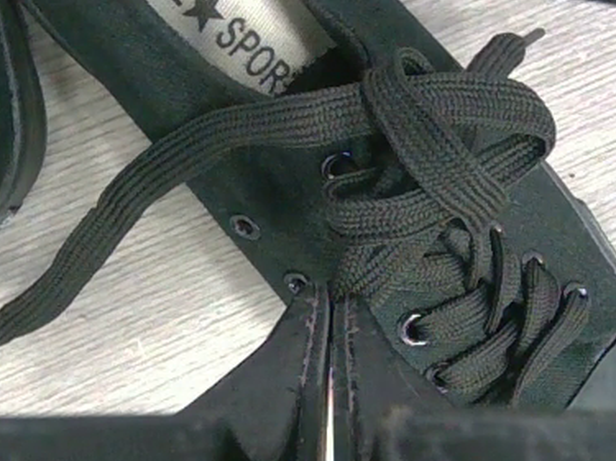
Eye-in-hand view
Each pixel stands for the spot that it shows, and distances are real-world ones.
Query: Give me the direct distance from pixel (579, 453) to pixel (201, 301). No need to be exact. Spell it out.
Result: eighteen centimetres
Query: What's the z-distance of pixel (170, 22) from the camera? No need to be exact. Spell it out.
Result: sixteen centimetres
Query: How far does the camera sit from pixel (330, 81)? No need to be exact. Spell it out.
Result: fifteen centimetres
